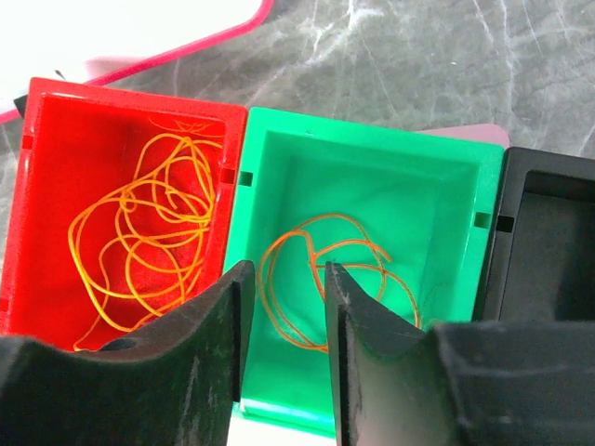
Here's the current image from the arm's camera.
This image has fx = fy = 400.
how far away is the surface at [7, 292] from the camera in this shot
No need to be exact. I'd say 219 mm.
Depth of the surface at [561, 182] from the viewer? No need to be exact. Estimated at 193 mm.
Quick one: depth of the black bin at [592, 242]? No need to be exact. Roughly 243 mm from the viewpoint.
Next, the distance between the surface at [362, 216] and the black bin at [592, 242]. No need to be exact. Somewhere around 142 mm.
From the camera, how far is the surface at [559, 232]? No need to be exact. I'd estimate 246 mm.
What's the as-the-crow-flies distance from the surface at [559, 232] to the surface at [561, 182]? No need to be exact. roughly 67 mm
